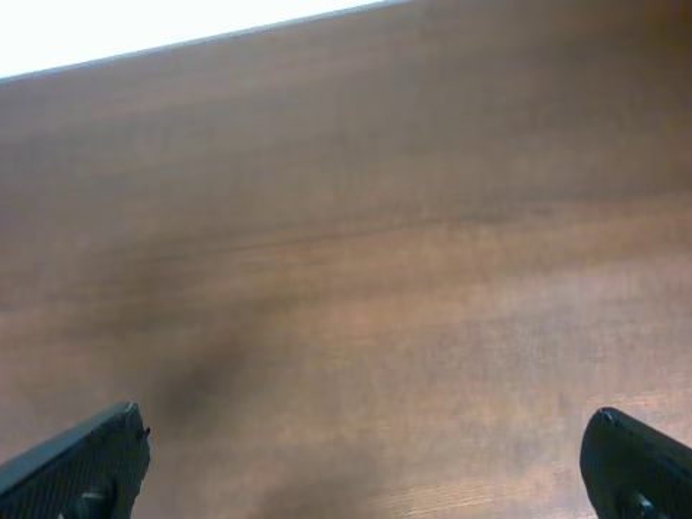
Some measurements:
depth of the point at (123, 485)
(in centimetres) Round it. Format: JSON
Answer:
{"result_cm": 9}
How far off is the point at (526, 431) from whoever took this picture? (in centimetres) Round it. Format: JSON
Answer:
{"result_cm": 35}
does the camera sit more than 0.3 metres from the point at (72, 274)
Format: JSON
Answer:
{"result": true}
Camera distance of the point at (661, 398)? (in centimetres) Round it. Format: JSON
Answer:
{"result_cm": 35}
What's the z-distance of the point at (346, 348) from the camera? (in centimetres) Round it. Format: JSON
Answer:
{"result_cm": 41}
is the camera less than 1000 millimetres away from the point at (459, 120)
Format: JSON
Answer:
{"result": true}
